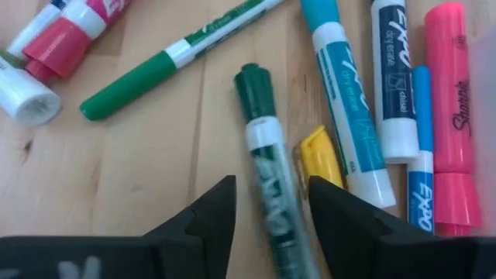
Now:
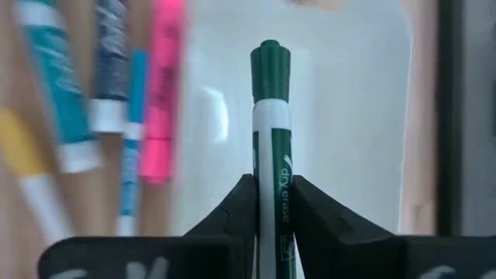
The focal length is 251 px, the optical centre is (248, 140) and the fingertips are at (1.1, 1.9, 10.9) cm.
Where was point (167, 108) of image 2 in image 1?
[468, 129]
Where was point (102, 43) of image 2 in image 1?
[400, 58]
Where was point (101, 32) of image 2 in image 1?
[398, 47]
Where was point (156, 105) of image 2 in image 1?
[448, 127]
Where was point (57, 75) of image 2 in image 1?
[360, 92]
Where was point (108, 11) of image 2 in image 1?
[399, 25]
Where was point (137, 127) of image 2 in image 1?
[428, 156]
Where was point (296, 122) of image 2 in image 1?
out of view
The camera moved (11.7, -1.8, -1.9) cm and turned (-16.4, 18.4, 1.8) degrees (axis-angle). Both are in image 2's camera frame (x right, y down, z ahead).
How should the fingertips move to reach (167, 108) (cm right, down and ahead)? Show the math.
Same point in image 1: (468, 129)
Lens distortion: small
With the camera's turn undone = (468, 129) rotated by (16.4, -18.4, -1.8) degrees = (359, 58)
Parallax in x = 359 - 167 = 192 px
Pixels from centre = 359 - 248 = 111 px
Depth = (focal length * move right - pixels from centre * move ahead) / parallax = (251 * 11.7 - 111 * (-1.9)) / 192 = (2936.7 - (-210.9)) / 192 = 3147.6 / 192 = 16.4 cm
Right of the camera = (x - centre x) * depth / focal length = (167 - 248) * 16.4 / 251 = -5.3 cm
Down from the camera = (y - centre y) * depth / focal length = (108 - 140) * 16.4 / 251 = -2.1 cm
From the fingertips = (right, down, depth) - fingertips = (-5.3, -2.1, 16.4) - (1.1, 1.9, 10.9) = (-6.4, -4.0, 5.5) cm
Between the fingers? no
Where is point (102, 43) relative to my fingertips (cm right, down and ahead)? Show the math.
Same point in image 1: (400, 58)
Lens distortion: small
With the camera's turn undone = (400, 58) rotated by (16.4, -18.4, -1.8) degrees = (314, -18)
Parallax in x = 314 - 102 = 212 px
Pixels from centre = 314 - 248 = 66 px
Depth = (focal length * move right - pixels from centre * move ahead) / parallax = (251 * 11.7 - 66 * (-1.9)) / 212 = (2936.7 - (-125.4)) / 212 = 3062.1 / 212 = 14.4 cm
Right of the camera = (x - centre x) * depth / focal length = (102 - 248) * 14.4 / 251 = -8.4 cm
Down from the camera = (y - centre y) * depth / focal length = (43 - 140) * 14.4 / 251 = -5.6 cm
From the fingertips = (right, down, depth) - fingertips = (-8.4, -5.6, 14.4) - (1.1, 1.9, 10.9) = (-9.5, -7.5, 3.5) cm
Between the fingers? no
